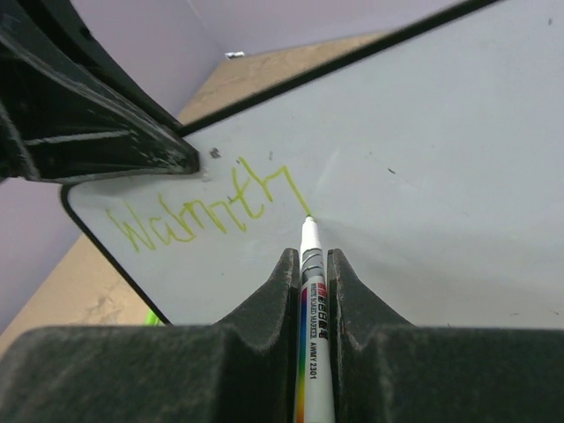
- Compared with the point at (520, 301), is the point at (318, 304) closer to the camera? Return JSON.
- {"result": true}
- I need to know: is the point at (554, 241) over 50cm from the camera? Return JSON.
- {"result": false}
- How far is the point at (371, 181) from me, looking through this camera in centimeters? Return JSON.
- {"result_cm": 19.3}
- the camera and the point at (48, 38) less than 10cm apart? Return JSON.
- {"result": false}
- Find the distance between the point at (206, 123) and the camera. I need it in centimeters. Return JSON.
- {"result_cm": 19.8}
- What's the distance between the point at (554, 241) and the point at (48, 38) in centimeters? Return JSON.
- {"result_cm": 26.4}
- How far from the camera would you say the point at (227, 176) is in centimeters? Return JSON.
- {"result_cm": 21.4}
